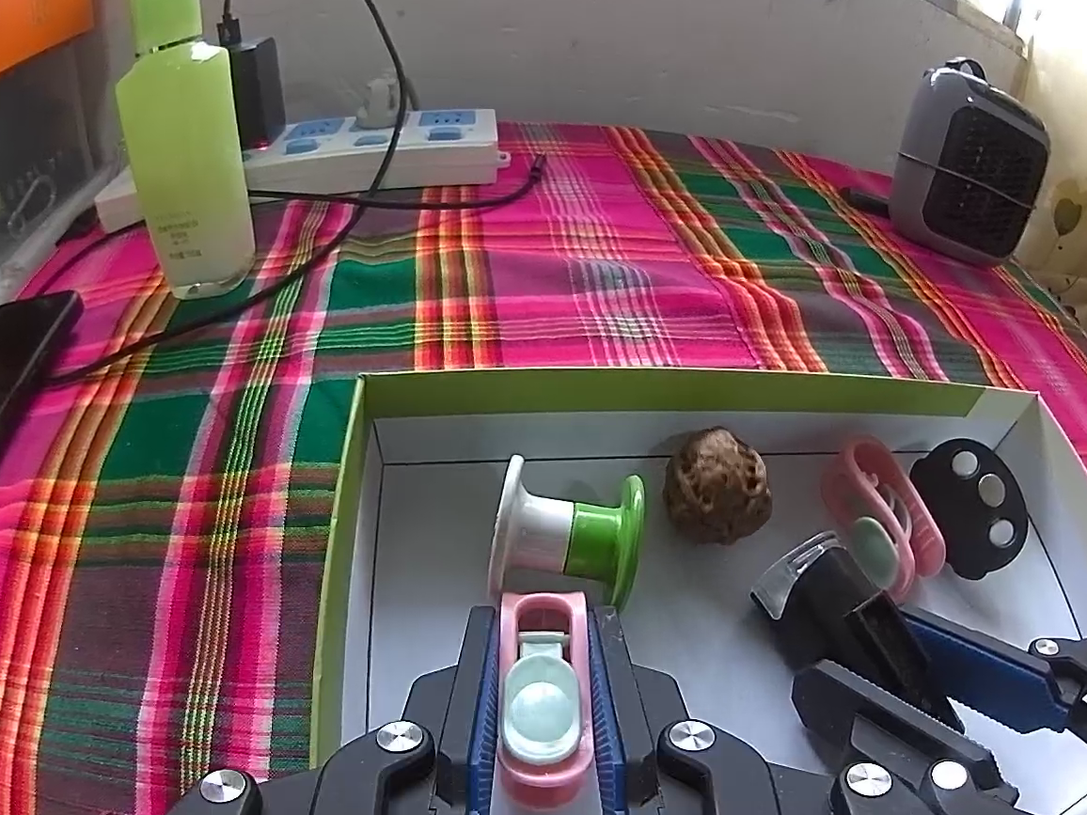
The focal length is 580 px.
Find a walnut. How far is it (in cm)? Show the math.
Location: (716, 477)
Endpoints: (704, 429), (727, 545)
Span in the image = √((727 − 704)² + (545 − 429)²) = 118 px
Physical span ≈ 3.0 cm
Distance from the camera = focal length × physical span / span in the image = 580 × 3.0 / 118 = 14.7 cm
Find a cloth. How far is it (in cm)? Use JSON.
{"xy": [119, 642], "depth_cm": 12.4}
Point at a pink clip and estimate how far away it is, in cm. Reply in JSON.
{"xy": [867, 480], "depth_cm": 15.0}
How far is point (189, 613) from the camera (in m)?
0.132
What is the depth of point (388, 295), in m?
0.218
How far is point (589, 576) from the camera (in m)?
0.127
